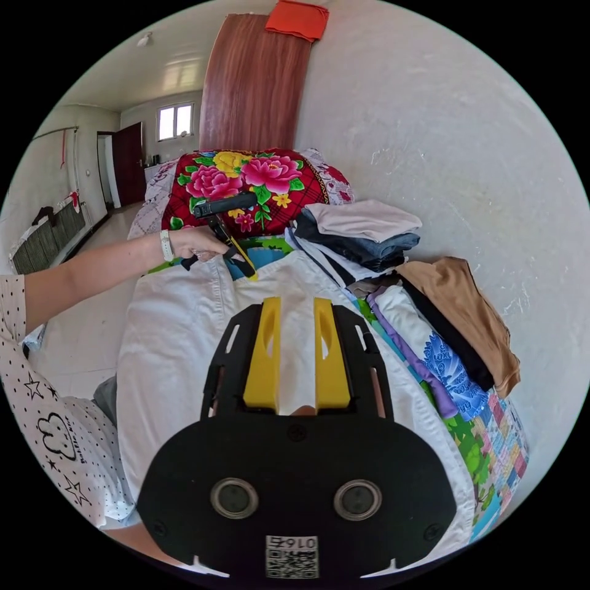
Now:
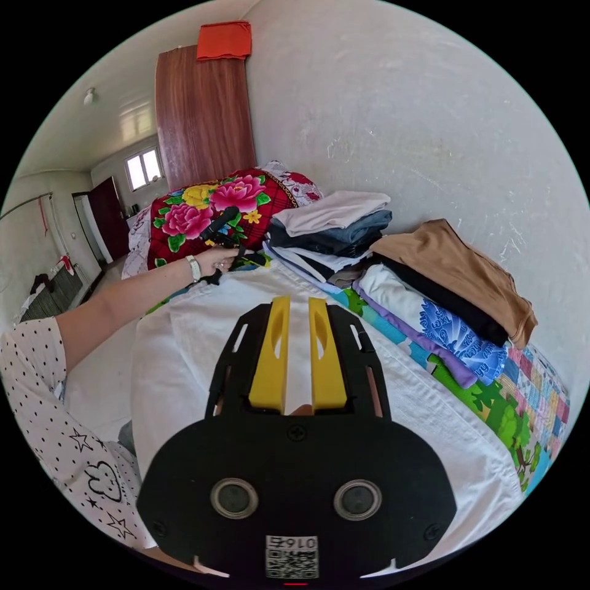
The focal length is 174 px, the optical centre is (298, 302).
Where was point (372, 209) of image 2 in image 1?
[405, 230]
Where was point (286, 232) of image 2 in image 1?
[317, 227]
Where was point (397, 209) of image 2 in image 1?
[424, 236]
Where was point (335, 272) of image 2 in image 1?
[356, 281]
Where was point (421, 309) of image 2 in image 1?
[428, 339]
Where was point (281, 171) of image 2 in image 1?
[319, 161]
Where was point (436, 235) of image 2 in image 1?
[455, 274]
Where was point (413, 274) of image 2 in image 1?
[429, 306]
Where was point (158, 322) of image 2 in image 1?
[162, 286]
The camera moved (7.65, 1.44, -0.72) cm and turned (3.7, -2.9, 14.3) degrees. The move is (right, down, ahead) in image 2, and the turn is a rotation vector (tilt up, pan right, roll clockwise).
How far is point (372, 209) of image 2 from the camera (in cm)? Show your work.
In image 1: (405, 230)
Lens distortion: too large to triangulate
Estimated depth ≈ 53.2 cm
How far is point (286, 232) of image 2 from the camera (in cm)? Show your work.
In image 1: (317, 227)
Lens distortion: small
With the camera's turn undone = (317, 227) rotated by (-3.7, 2.9, -14.3) degrees = (308, 236)
Shift in x = 308 − 286 = 22 px
Pixels from centre = 308 − 298 = 10 px
Depth = (focal length × move right − pixels from centre × move ahead) / shift = (174 × 7.65 − 10 × (-0.72)) / 22 = (1331.1 − (-7.2)) / 22 = 1338.3 / 22 = 60.8 cm
